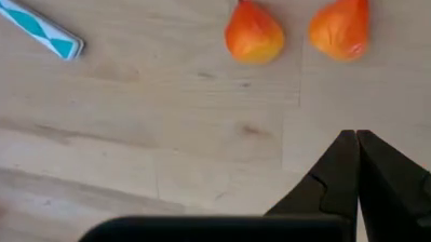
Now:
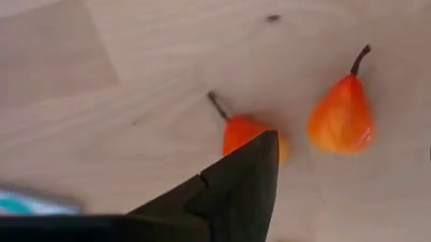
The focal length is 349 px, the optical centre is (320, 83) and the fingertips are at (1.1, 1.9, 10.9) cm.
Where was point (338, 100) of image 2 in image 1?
[344, 8]
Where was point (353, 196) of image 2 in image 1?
[328, 106]
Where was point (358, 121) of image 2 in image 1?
[355, 30]
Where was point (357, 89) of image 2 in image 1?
[363, 4]
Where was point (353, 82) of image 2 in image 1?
out of view
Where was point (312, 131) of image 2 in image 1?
[312, 29]
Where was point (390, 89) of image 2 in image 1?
[392, 18]
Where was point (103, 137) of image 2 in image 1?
out of view
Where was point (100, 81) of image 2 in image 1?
out of view
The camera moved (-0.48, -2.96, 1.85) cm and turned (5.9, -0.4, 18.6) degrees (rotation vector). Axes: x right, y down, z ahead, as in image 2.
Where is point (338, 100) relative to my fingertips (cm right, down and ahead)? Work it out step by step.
In image 1: (344, 8)
Lens distortion: small
Corrected for the turn = (344, 8) rotated by (-5.9, 0.4, -18.6) degrees = (327, 40)
Shift in y = 40 − 100 = -60 px
Pixels from centre = 40 − 83 = -43 px
Depth = (focal length × move down − pixels from centre × move ahead) / shift = (349 × (-2.96) − (-43) × 1.85) / (-60) = (-1033.04 − (-79.55)) / (-60) = -953.49 / (-60) = 15.9 cm
Right of the camera = (x − centre x) × depth / focal length = (338 − 320) × 15.9 / 349 = 0.8 cm
Down from the camera = (y − centre y) × depth / focal length = (100 − 83) × 15.9 / 349 = 0.8 cm
Offset = (right, down, depth) − fingertips = (0.8, 0.8, 15.9) − (1.1, 1.9, 10.9) = (-0.3, -1.1, 5.0) cm
Between the fingers? no
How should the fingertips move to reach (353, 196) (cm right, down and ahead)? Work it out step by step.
In image 1: (328, 106)
Lens distortion: small
Corrected for the turn = (328, 106) rotated by (-5.9, 0.4, -18.6) degrees = (343, 138)
Shift in y = 138 − 196 = -58 px
Pixels from centre = 138 − 83 = 55 px
Depth = (focal length × move down − pixels from centre × move ahead) / shift = (349 × (-2.96) − 55 × 1.85) / (-58) = (-1033.04 − 101.75) / (-58) = -1134.79 / (-58) = 19.6 cm
Right of the camera = (x − centre x) × depth / focal length = (353 − 320) × 19.6 / 349 = 1.9 cm
Down from the camera = (y − centre y) × depth / focal length = (196 − 83) × 19.6 / 349 = 6.3 cm
Offset = (right, down, depth) − fingertips = (1.9, 6.3, 19.6) − (1.1, 1.9, 10.9) = (0.8, 4.4, 8.7) cm
Between the fingers? no
